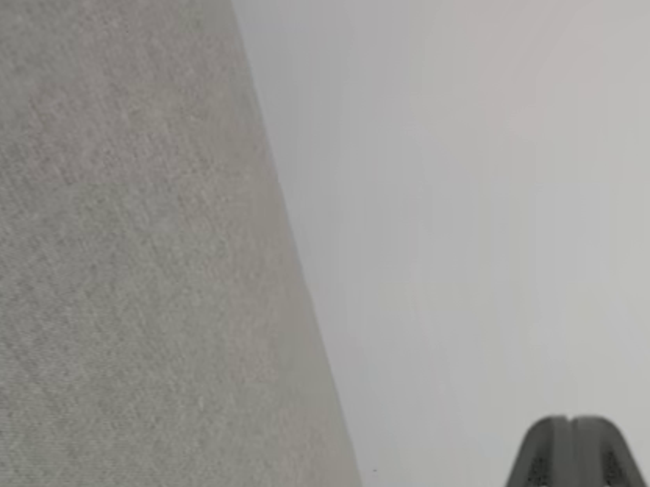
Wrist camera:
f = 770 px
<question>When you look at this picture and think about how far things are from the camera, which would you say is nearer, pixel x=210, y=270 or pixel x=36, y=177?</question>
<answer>Pixel x=36, y=177 is closer.</answer>
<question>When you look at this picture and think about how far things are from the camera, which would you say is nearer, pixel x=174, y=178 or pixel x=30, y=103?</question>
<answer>Pixel x=30, y=103 is closer.</answer>
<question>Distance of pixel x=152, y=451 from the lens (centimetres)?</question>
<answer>Around 26 centimetres.</answer>
